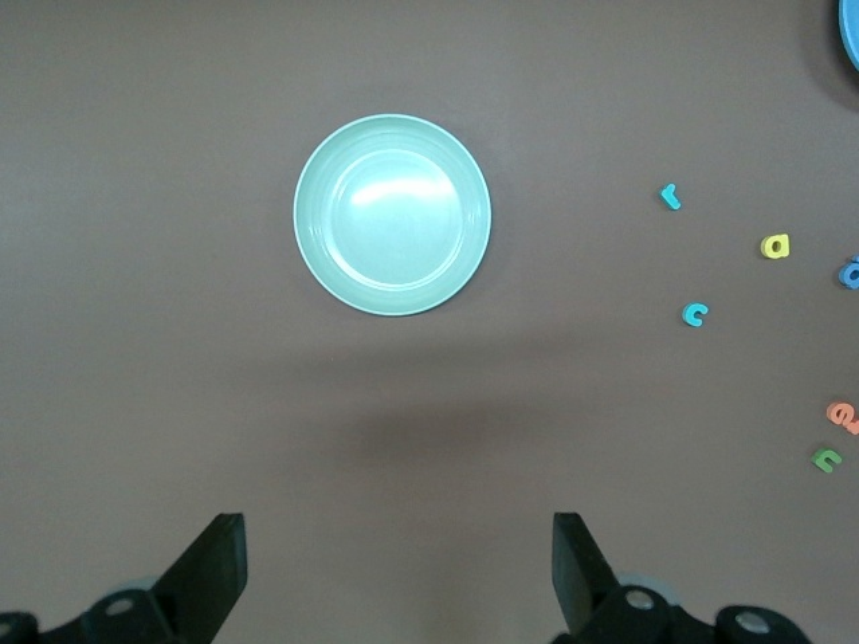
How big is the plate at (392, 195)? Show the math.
Actual size ≈ 19.8 cm
Edge pixels: (392, 114), (392, 314)
Size in the image = 314 - 114 = 200 px
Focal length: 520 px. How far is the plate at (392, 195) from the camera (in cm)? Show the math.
Distance = focal length * actual size / size in the image = 520 * 19.8 / 200 = 51.5 cm
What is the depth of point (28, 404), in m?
0.576
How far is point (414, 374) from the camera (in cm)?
57.0
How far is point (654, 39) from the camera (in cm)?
51.4
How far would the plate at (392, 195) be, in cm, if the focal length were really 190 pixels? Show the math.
Distance = focal length * actual size / size in the image = 190 * 19.8 / 200 = 18.8 cm
